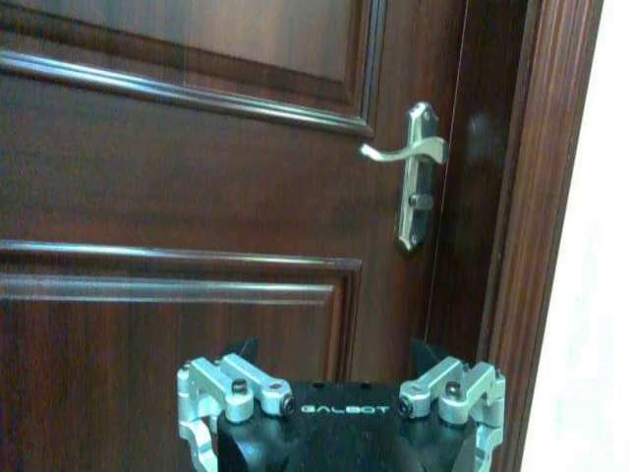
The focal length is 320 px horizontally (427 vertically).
How far does the camera sit from the spot at pixel (46,289)? (in inches)
13.0 in
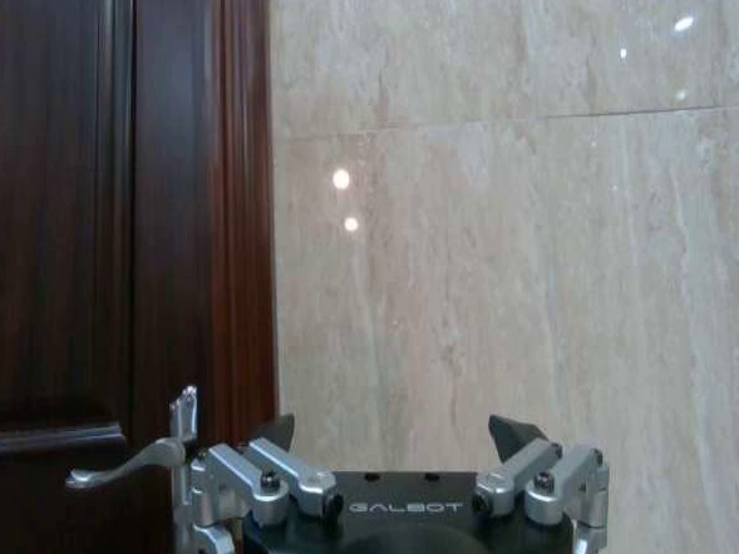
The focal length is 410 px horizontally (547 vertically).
How far does the camera sit from the spot at pixel (79,118)? (in inches)
19.0 in
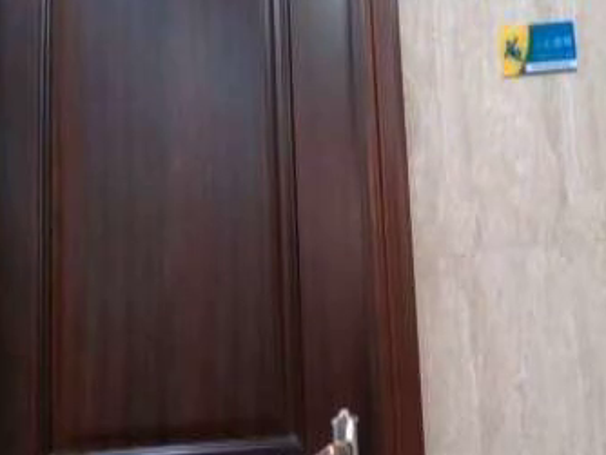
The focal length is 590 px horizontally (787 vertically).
How far does the camera sit from the spot at pixel (147,274)? (in inches)
40.5 in
